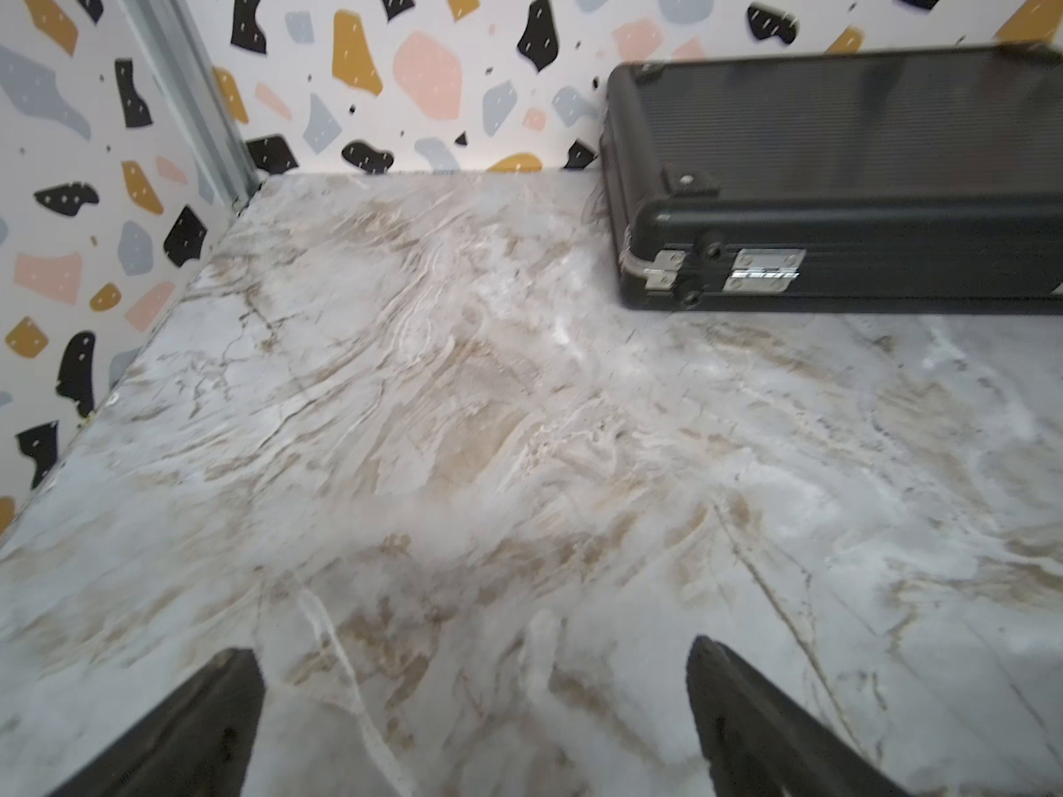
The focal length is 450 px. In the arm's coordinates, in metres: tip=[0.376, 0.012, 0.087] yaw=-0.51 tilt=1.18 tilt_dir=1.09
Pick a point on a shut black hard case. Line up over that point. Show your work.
Shut black hard case: at (866, 180)
Going straight down, the gripper lands at: (489, 726)
Offset right in the picture ≈ 0.198 m
Offset up in the picture ≈ 0.207 m
Picture right, in the arm's axes = (cos(yaw), sin(yaw)) = (cos(-0.51), sin(-0.51)) = (0.873, -0.488)
Picture up, in the arm's axes = (-sin(yaw), cos(yaw)) = (0.488, 0.873)
Move = offset right * picture right + offset up * picture up = 0.198 * (0.873, -0.488) + 0.207 * (0.488, 0.873) = (0.274, 0.084) m
Target = tip + move = (0.376, 0.012) + (0.274, 0.084) = (0.650, 0.096) m
Length of the move = sqrt(0.274^2 + 0.084^2) = 0.287 m
Already lined up (within 0.02 m)? 0.287 >= 0.02, so no
